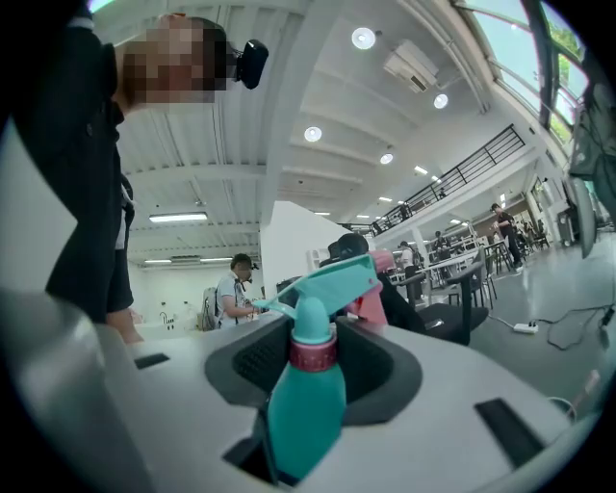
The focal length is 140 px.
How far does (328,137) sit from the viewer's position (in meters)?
4.62

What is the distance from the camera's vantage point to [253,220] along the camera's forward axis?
137.72 inches

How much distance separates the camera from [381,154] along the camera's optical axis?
546.2cm

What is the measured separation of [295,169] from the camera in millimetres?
5662

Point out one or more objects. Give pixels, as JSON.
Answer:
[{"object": "pink collar", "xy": [313, 354]}]

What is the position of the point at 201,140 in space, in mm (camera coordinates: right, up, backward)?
(-1382, 1311, -1289)

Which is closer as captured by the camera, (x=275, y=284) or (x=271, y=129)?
(x=271, y=129)

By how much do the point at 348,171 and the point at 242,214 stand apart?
17.896 feet

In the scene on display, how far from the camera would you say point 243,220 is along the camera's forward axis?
3.39 meters

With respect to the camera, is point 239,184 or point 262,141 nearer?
point 262,141

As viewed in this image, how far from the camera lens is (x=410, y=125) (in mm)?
3964

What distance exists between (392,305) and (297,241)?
3500 millimetres

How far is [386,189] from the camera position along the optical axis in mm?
6224

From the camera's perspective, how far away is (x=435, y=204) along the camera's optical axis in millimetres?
4248

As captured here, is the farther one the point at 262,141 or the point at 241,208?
the point at 241,208

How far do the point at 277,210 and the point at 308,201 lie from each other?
159.47 inches

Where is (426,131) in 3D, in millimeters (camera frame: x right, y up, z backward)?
(4354, 4412, -3832)

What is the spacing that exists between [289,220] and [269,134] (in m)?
2.70
